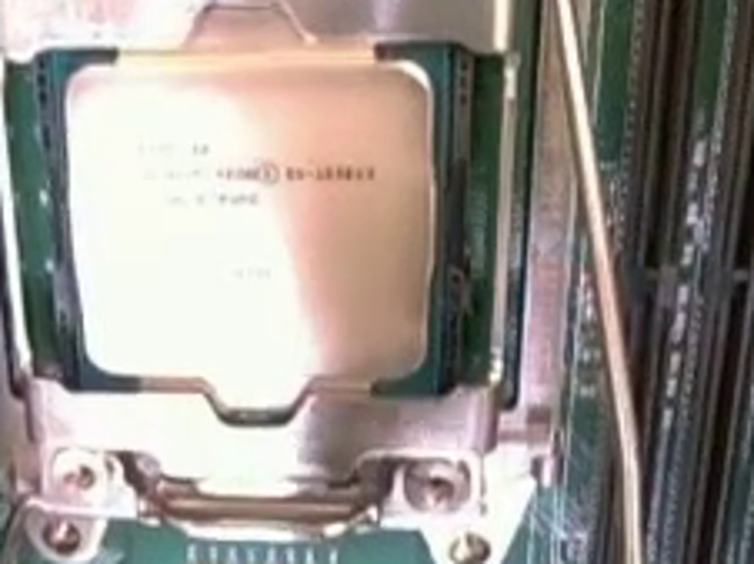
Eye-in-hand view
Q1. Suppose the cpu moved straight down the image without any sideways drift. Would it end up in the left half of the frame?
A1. yes

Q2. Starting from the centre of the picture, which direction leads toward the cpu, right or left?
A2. left

